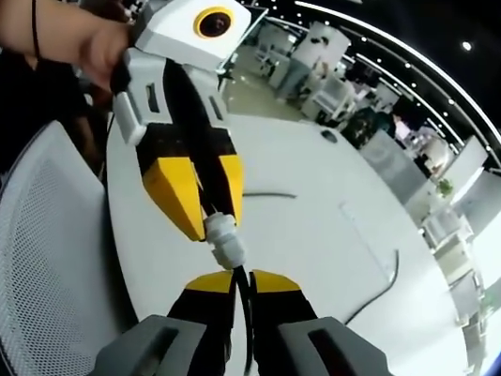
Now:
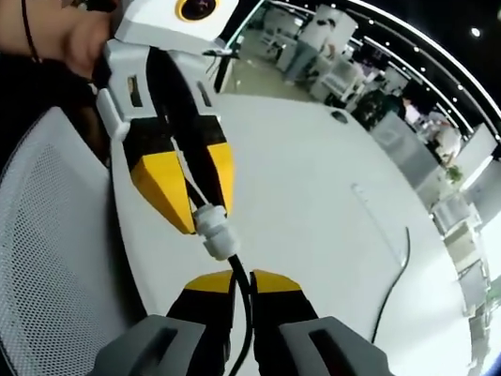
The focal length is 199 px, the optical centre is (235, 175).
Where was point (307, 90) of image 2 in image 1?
[298, 108]
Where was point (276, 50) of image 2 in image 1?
[269, 67]
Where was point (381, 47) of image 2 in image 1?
[373, 64]
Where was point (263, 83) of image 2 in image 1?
[255, 101]
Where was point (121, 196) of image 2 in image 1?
[116, 210]
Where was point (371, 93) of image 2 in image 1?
[362, 110]
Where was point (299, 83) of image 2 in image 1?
[291, 101]
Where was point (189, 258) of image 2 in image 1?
[181, 272]
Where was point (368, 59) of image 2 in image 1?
[359, 77]
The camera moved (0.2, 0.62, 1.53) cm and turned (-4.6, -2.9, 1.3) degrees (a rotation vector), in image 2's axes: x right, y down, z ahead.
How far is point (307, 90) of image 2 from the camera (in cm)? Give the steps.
Same point in image 1: (298, 108)
Lens distortion: too large to triangulate
Estimated depth: about 350.6 cm
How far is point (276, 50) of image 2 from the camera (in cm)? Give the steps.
Same point in image 1: (269, 67)
Lens distortion: too large to triangulate
Estimated depth: about 394.0 cm
